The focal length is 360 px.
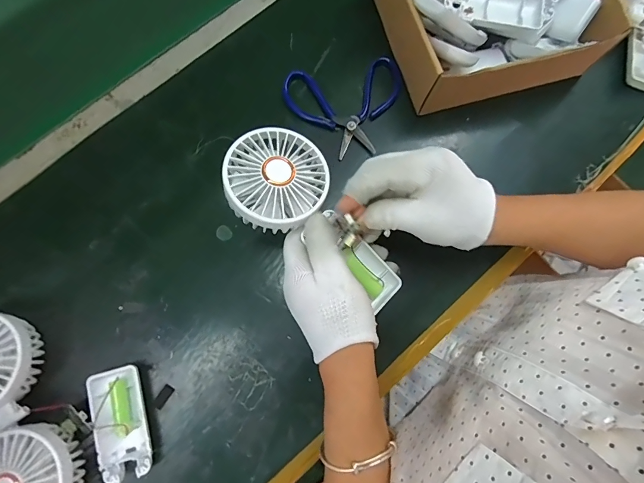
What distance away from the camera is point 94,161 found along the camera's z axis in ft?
1.26

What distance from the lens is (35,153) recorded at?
39.2cm

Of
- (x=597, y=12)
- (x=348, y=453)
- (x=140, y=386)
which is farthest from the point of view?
(x=597, y=12)

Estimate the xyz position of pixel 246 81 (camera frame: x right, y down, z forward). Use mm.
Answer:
(-86, -182, 415)

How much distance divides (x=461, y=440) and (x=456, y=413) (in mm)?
26

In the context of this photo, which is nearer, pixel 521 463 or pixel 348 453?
pixel 521 463

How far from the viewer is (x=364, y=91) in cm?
41.0

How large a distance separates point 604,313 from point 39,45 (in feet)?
2.08

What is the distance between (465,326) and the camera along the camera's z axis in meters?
0.39

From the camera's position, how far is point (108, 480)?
0.32 m

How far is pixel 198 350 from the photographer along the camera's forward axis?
36.1cm

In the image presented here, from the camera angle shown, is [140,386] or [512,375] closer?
[512,375]

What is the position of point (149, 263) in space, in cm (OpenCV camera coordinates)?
(-17.7, 2.2, 37.4)

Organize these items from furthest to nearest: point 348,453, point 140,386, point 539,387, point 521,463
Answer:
point 140,386 → point 348,453 → point 539,387 → point 521,463

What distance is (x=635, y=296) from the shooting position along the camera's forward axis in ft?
0.74

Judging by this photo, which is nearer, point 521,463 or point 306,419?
point 521,463

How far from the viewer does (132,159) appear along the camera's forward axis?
0.39m

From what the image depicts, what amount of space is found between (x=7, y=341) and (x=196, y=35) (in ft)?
1.23

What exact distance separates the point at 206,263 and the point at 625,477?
34.5 centimetres

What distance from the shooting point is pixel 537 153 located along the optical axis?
40.0 centimetres

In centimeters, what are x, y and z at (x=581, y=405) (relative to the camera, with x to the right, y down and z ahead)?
(14.4, 9.1, 20.2)

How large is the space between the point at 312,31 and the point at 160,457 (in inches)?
18.67

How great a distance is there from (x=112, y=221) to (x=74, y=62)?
249 millimetres
